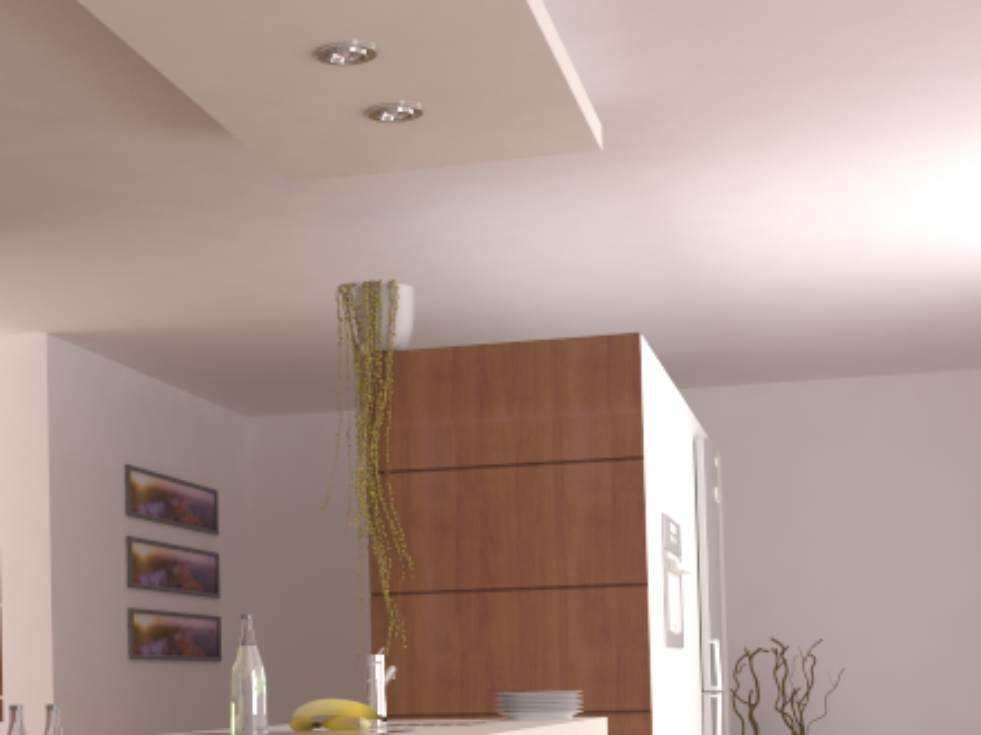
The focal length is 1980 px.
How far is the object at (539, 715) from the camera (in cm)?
529.0
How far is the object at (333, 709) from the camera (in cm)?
428.6
